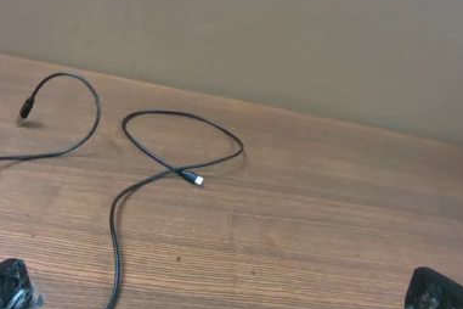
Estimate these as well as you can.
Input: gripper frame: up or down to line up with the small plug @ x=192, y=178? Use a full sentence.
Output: In gripper coordinates, pointing straight at the small plug @ x=192, y=178 requires the gripper to move down.
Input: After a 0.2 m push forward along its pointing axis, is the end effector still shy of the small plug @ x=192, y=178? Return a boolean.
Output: True
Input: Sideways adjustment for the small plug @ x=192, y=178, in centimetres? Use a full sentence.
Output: Centering the tool tip on the small plug @ x=192, y=178 calls for a sideways translation of 3.4 cm to the left.
